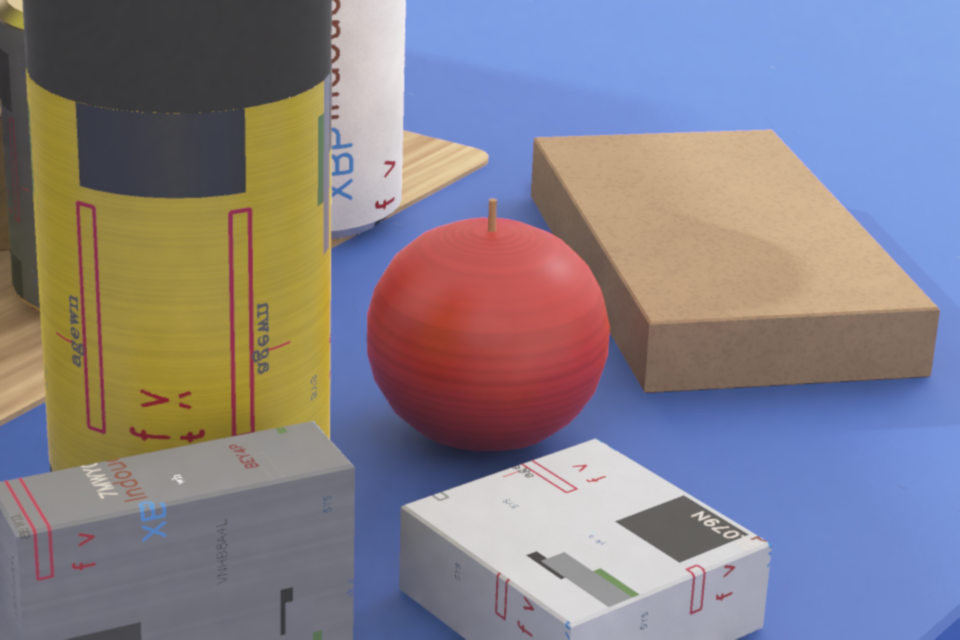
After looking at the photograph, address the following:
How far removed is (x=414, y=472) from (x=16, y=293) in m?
0.182

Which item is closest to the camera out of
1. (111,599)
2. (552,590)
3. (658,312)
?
(111,599)

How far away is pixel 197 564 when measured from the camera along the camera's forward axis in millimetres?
492

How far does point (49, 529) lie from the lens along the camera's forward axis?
0.470 m

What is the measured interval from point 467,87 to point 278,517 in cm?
51.5

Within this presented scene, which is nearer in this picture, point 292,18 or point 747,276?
point 292,18

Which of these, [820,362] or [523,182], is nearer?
[820,362]

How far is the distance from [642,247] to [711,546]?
8.21 inches

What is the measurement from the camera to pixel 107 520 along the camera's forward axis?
476 mm

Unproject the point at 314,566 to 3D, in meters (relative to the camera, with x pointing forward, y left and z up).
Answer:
(0.508, 0.040, -0.060)

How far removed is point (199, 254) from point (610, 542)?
137 millimetres

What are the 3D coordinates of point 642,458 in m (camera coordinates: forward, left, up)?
(0.657, -0.051, -0.044)

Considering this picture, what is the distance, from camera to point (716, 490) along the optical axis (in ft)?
2.099

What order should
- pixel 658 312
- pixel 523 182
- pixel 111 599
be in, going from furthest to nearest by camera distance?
pixel 523 182 → pixel 658 312 → pixel 111 599

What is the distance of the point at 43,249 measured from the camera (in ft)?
1.721

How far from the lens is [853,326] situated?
2.304ft

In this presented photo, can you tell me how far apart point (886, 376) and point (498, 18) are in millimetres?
437

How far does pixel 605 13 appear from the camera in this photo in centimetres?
110.6

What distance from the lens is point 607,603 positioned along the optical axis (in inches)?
20.78

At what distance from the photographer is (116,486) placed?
488 mm

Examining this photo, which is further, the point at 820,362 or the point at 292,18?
the point at 820,362

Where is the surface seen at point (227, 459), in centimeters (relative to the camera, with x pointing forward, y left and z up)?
(50.2, 6.1, -3.4)

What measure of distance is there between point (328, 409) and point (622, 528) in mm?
86
